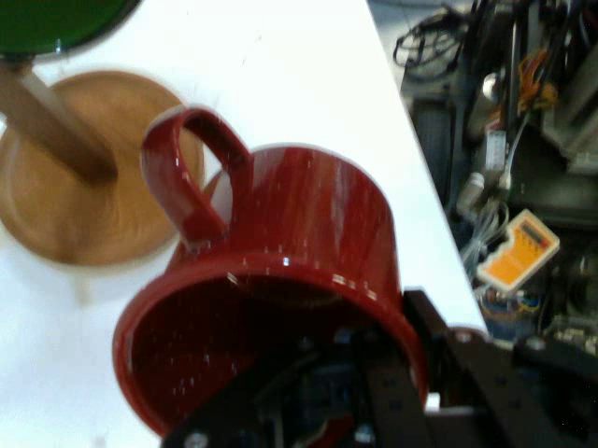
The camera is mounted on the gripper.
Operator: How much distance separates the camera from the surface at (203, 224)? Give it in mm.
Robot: Around 141 millimetres.
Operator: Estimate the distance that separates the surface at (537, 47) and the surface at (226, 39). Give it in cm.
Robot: That's roughly 43.8 centimetres.
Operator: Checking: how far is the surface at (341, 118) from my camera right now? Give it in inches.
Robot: About 15.9 inches from the camera.
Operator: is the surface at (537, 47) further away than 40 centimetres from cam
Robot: Yes.
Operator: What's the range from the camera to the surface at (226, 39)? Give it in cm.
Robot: Roughly 42.8 centimetres from the viewpoint.
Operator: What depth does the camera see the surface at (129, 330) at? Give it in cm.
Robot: It's roughly 14.8 centimetres from the lens.
